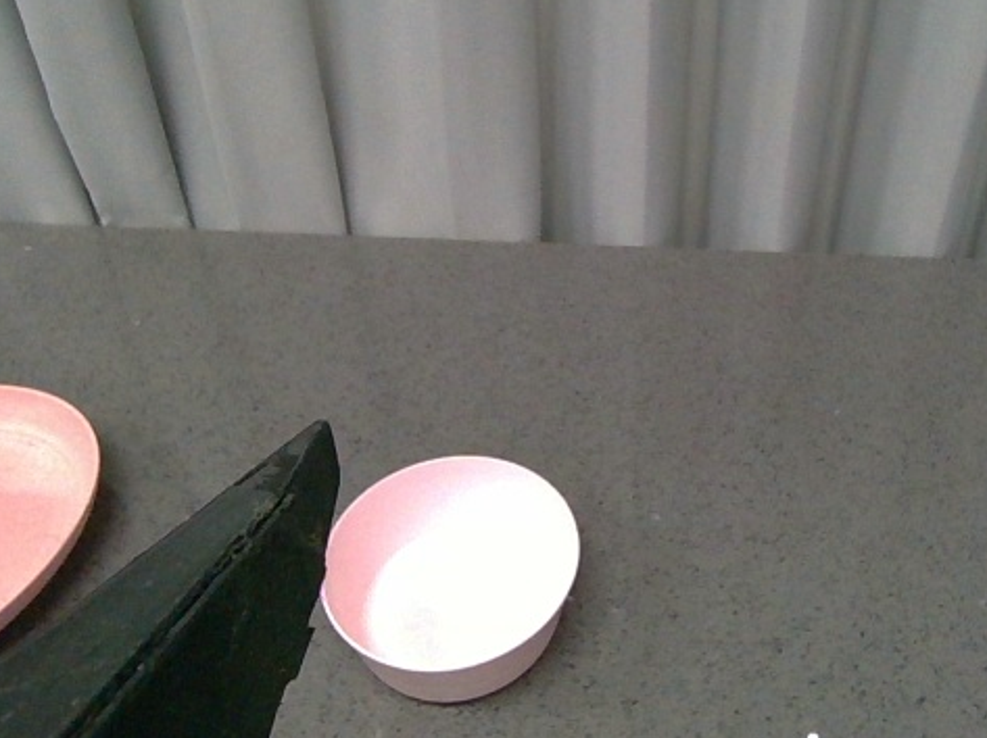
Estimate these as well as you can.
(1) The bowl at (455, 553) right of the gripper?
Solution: no
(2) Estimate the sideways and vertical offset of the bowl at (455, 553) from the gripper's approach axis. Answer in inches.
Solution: 3.3 in left / 11.6 in down
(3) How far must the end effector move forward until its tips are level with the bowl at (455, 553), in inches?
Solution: approximately 9.1 in
